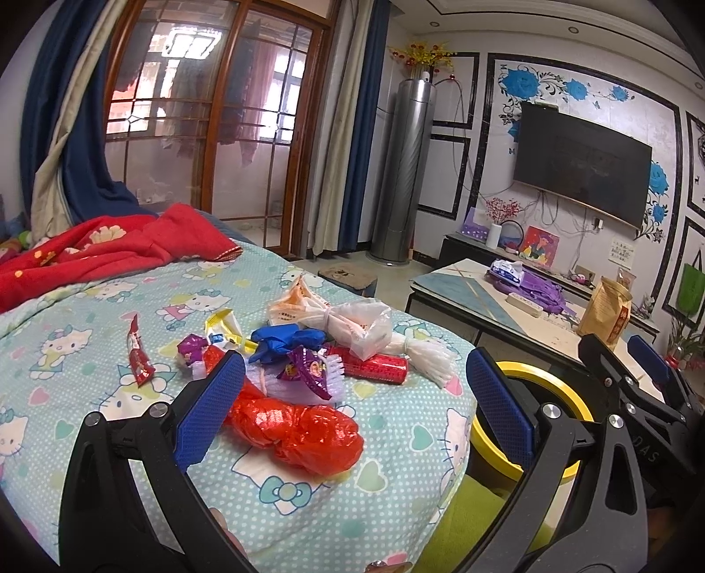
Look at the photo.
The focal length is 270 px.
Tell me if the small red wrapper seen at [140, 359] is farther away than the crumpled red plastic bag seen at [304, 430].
yes

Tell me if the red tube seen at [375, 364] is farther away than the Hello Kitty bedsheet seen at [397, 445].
yes

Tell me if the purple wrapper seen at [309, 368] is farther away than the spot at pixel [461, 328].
no

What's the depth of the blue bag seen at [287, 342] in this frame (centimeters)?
23.6

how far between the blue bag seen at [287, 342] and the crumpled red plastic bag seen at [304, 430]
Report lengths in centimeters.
9.1

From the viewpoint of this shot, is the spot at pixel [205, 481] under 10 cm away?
no

